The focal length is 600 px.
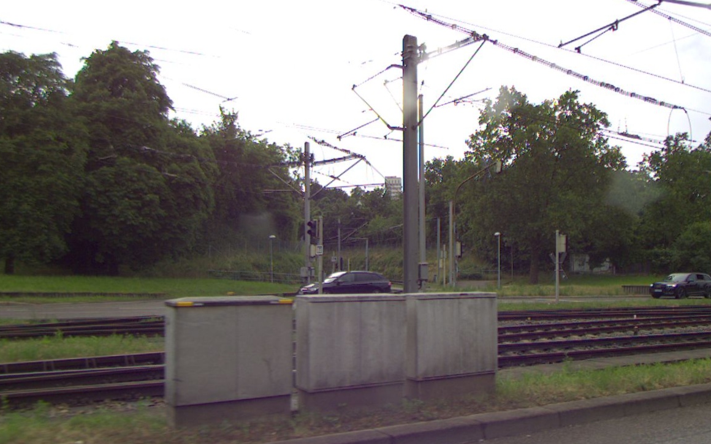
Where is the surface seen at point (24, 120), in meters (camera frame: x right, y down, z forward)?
(-17.27, -5.08, 31.78)

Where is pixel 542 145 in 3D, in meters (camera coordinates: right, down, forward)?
(14.55, -5.67, 47.75)

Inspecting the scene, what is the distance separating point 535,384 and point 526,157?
43.6 m

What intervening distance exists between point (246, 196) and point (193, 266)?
9.43 metres

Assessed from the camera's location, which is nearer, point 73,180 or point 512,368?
point 512,368

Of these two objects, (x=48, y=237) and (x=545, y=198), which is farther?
(x=545, y=198)

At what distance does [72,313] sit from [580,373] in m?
15.6

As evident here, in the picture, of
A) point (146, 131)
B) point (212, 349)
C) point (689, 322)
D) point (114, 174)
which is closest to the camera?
point (212, 349)

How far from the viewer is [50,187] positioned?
31277 mm

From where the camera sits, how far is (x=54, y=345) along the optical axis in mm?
10310

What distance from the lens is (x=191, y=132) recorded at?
4229 cm

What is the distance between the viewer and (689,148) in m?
64.9

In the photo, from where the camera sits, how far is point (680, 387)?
698 centimetres

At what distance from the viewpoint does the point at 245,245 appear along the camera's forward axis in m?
58.3

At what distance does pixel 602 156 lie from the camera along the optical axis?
5076cm

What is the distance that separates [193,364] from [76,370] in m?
3.75

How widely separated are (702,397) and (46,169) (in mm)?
31737

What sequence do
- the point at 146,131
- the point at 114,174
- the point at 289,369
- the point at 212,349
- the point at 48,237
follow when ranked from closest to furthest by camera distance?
the point at 212,349 → the point at 289,369 → the point at 48,237 → the point at 114,174 → the point at 146,131

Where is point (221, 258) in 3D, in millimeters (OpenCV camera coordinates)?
(-11733, 3053, 52520)

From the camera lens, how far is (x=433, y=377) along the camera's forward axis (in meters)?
6.33

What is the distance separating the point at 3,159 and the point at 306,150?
50.9ft

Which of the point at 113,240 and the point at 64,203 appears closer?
the point at 64,203

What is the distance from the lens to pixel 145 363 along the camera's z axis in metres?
8.53
